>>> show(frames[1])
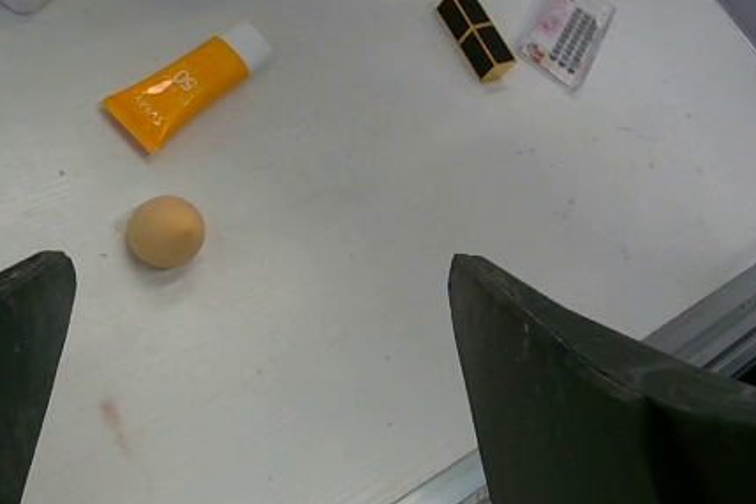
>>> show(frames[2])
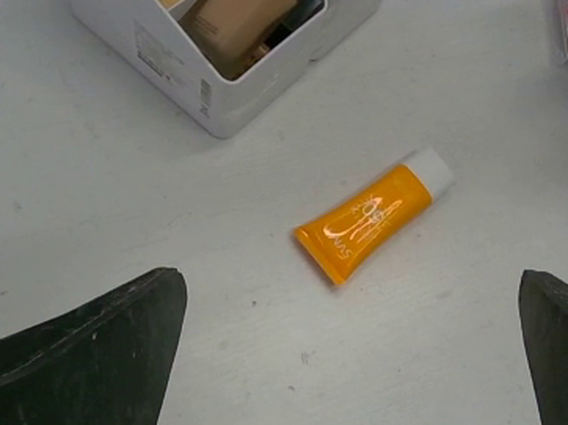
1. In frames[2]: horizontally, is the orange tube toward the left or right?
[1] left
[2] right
[2] right
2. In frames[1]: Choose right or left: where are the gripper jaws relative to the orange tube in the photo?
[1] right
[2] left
[1] right
